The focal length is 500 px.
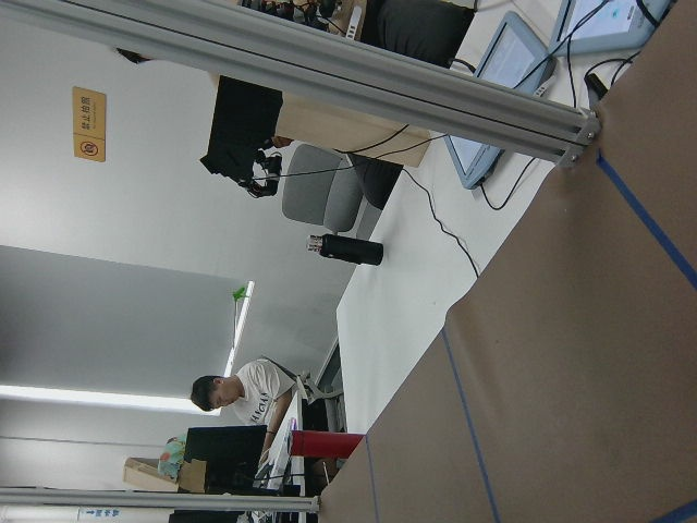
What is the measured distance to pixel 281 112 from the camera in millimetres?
1223

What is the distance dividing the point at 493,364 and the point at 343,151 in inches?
30.22

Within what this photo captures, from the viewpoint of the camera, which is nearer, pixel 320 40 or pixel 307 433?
pixel 320 40

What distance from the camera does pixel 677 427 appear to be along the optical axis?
17.43 inches

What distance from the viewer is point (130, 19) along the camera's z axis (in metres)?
0.451

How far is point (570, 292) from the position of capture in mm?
598

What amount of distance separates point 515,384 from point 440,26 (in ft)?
3.338

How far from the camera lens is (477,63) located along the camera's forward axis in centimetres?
112.0

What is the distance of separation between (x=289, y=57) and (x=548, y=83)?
0.558 m

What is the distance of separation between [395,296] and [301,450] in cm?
46.6

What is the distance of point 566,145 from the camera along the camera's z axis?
23.35 inches

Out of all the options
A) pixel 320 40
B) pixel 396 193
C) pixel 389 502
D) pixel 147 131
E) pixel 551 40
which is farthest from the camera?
pixel 147 131

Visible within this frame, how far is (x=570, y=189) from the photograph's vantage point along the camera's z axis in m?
0.624

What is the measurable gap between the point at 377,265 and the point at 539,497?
98.9cm

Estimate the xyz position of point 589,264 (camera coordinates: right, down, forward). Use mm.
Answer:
(274, 5, 574)

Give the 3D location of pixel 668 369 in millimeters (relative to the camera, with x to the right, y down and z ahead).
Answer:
(293, 101, 462)

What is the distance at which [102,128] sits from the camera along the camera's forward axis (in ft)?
8.513

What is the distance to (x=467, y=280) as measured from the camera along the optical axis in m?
1.024

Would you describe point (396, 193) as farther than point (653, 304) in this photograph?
Yes

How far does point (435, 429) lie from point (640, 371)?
0.424 m

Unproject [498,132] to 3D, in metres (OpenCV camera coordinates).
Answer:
(0.168, -0.145, 0.571)

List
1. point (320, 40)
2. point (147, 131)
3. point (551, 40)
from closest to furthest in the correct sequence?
point (320, 40), point (551, 40), point (147, 131)
